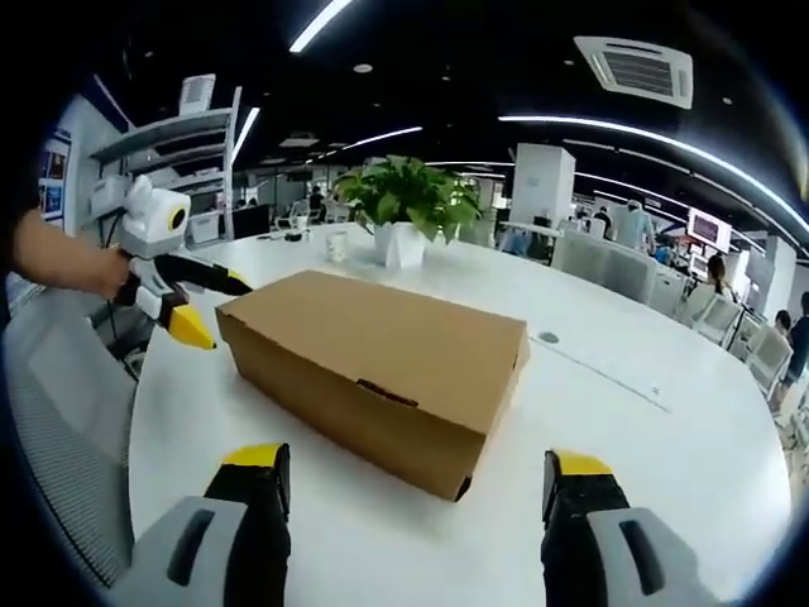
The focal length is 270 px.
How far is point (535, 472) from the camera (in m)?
0.192
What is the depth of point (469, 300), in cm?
53.5
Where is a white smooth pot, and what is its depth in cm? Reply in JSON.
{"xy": [400, 244], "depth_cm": 67.1}
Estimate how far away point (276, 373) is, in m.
0.212
